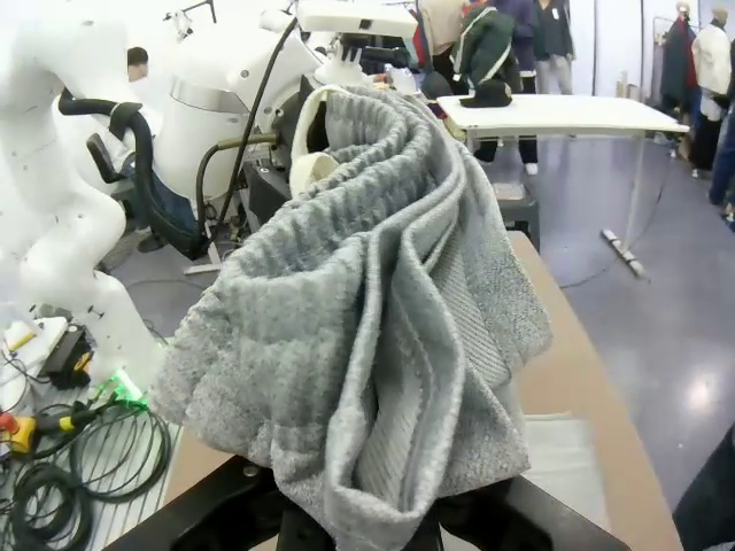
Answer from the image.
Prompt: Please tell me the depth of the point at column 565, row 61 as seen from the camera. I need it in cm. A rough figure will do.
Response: Around 338 cm

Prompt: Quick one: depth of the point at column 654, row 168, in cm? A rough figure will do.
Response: Around 296 cm

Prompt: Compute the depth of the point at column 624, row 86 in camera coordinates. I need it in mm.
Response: Around 3555 mm

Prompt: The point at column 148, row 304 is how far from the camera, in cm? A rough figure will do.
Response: Around 233 cm

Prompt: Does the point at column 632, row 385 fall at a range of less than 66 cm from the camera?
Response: No

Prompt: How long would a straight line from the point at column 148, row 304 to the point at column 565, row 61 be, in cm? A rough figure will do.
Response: Around 420 cm

